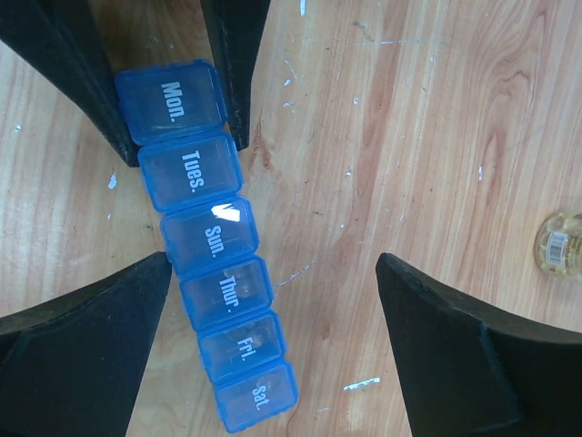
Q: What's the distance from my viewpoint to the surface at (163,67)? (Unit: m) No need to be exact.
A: Roughly 0.14 m from the viewpoint.
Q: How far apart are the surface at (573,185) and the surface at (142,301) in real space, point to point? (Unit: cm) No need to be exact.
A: Around 31 cm.
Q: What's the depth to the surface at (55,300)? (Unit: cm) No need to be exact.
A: 10 cm from the camera.
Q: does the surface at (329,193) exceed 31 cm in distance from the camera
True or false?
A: false
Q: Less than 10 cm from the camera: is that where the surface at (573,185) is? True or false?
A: false
